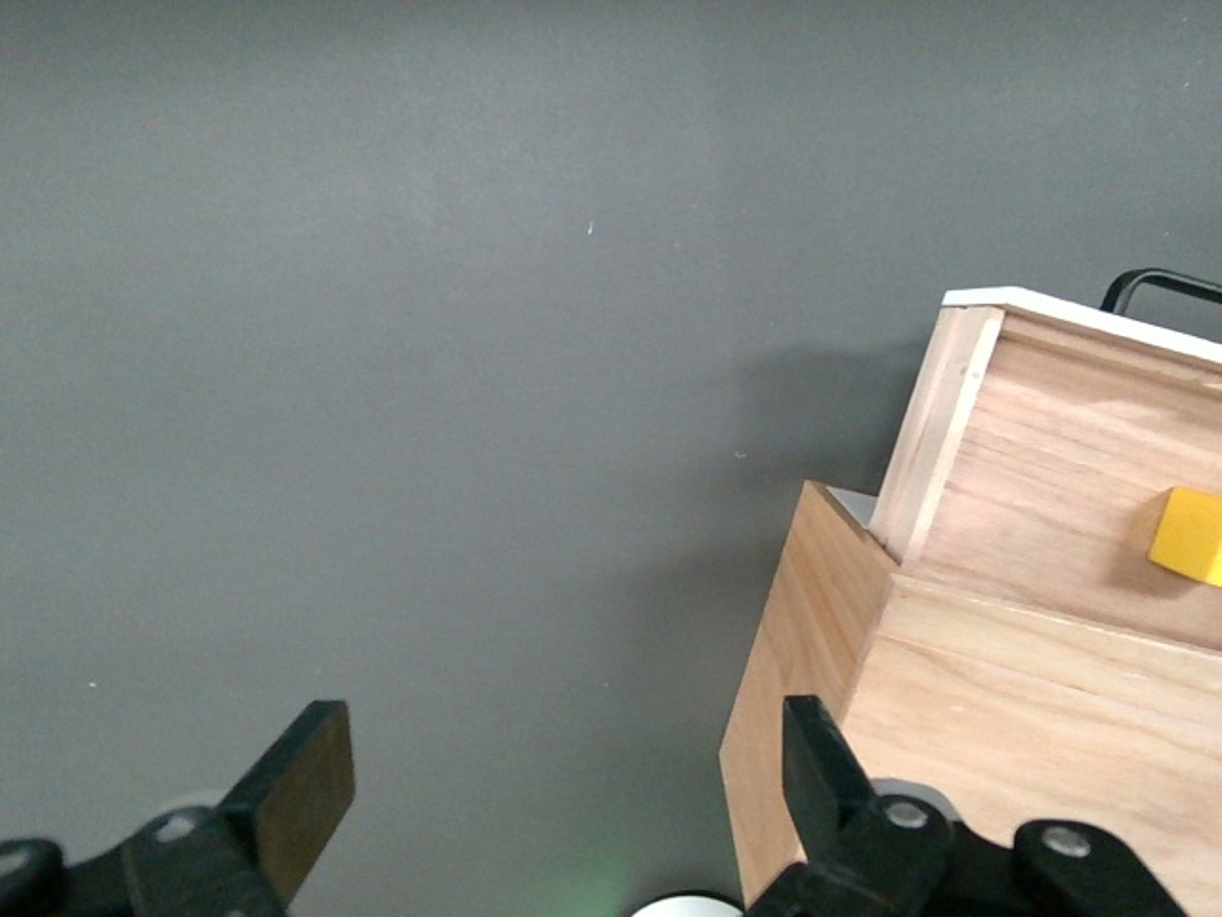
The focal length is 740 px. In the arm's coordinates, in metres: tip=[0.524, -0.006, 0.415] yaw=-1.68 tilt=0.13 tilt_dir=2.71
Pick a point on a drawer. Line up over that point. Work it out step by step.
Drawer: pixel (1068, 451)
Spot straight below the gripper: (625, 432)
Offset right in the image ≈ 0.273 m
Offset up in the image ≈ 0.004 m
Image right, in the arm's axes = (cos(yaw), sin(yaw)) = (cos(-1.68), sin(-1.68)) = (-0.109, -0.994)
Image up, in the arm's axes = (-sin(yaw), cos(yaw)) = (0.994, -0.109)
Move = offset right × image right + offset up × image up = 0.273 × (-0.109, -0.994) + 0.004 × (0.994, -0.109) = (-0.026, -0.272) m
Goal = tip + move = (0.524, -0.006) + (-0.026, -0.272) = (0.498, -0.278) m
Distance to move = √((-0.026)² + (-0.272)²) = 0.273 m
Lined up before moving (within 0.02 m)? 0.273 ≥ 0.02, so no
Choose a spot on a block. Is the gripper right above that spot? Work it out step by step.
Block: pixel (1188, 537)
Spot straight below the gripper: (625, 432)
Offset right in the image ≈ 0.328 m
Offset up in the image ≈ -0.041 m
Image right, in the arm's axes = (cos(yaw), sin(yaw)) = (cos(-1.68), sin(-1.68)) = (-0.109, -0.994)
Image up, in the arm's axes = (-sin(yaw), cos(yaw)) = (0.994, -0.109)
Move = offset right × image right + offset up × image up = 0.328 × (-0.109, -0.994) + (-0.041) × (0.994, -0.109) = (-0.077, -0.322) m
Goal = tip + move = (0.524, -0.006) + (-0.077, -0.322) = (0.447, -0.328) m
Distance to move = √((-0.077)² + (-0.322)²) = 0.331 m
Lined up (within 0.02 m)? 0.331 ≥ 0.02, so no
